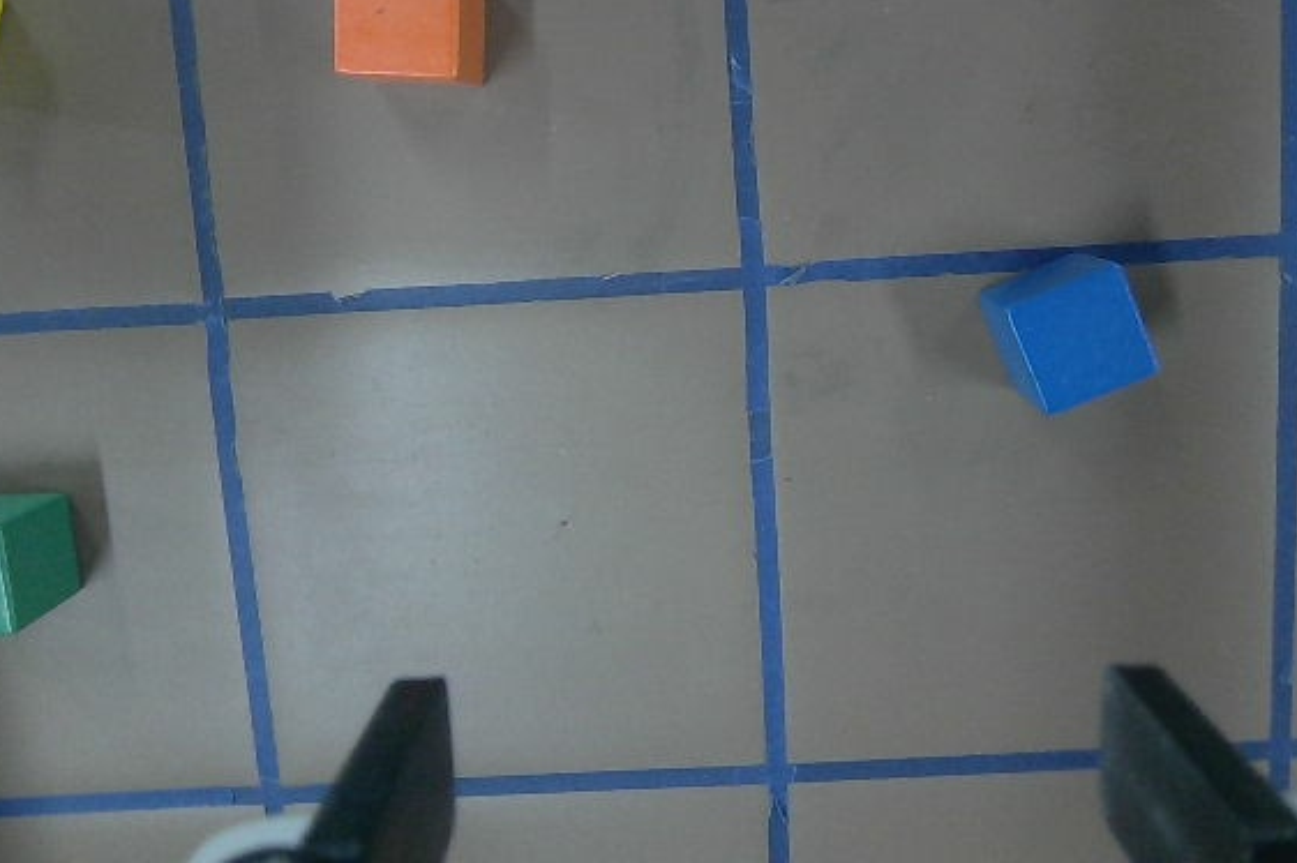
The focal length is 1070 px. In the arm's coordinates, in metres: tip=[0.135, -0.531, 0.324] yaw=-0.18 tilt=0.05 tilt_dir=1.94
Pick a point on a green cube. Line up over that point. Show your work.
Green cube: at (10, 541)
Spot straight below the gripper: (737, 386)
Error right in the image ≈ -0.313 m
Error up in the image ≈ -0.054 m
Image right, in the arm's axes = (cos(yaw), sin(yaw)) = (cos(-0.18), sin(-0.18)) = (0.984, -0.179)
Image up, in the arm's axes = (-sin(yaw), cos(yaw)) = (0.179, 0.984)
Move = error right × image right + error up × image up = -0.313 × (0.984, -0.179) + (-0.054) × (0.179, 0.984) = (-0.318, 0.003) m
Goal = tip + move = (0.135, -0.531) + (-0.318, 0.003) = (-0.183, -0.528) m
Distance to move = √((-0.318)² + 0.003²) = 0.318 m
Lined up before the move (within 0.02 m)? 0.318 ≥ 0.02, so no
